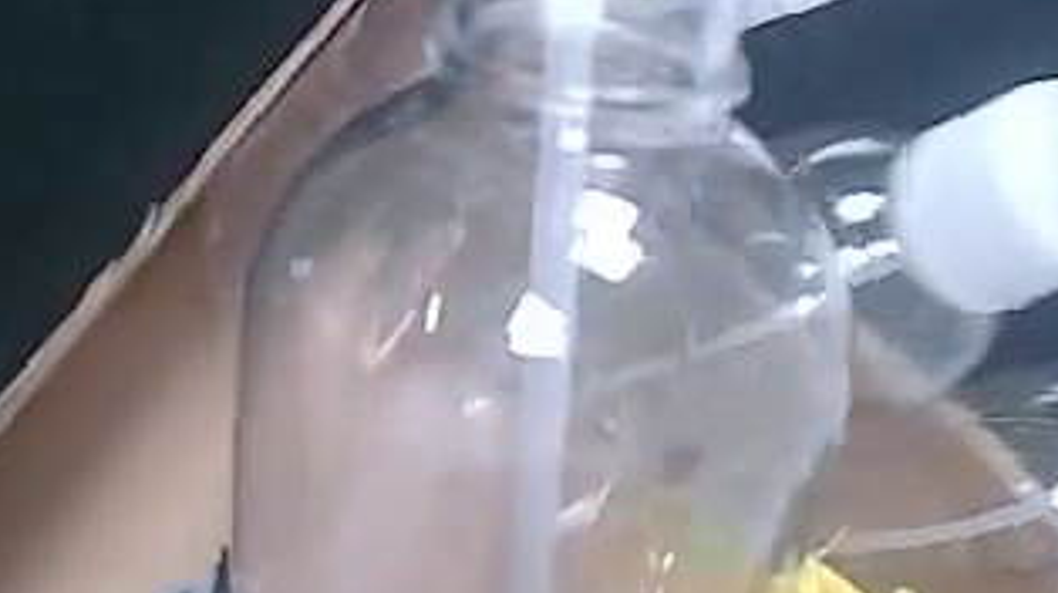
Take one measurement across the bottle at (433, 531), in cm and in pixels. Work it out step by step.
Physical size ≈ 4.2 cm
Edge pixels: (236, 521), (798, 552)
Apparent size = √((798 - 236)² + (552 - 521)²) = 563 px
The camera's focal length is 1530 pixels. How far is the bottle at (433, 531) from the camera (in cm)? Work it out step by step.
Depth = focal length · physical size / apparent size = 1530 · 4.2 / 563 = 11.4 cm
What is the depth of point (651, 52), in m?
0.10
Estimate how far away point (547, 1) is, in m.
0.10
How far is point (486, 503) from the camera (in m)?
0.10
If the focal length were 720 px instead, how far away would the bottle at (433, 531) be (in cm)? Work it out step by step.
Depth = focal length · physical size / apparent size = 720 · 4.2 / 563 = 5.4 cm
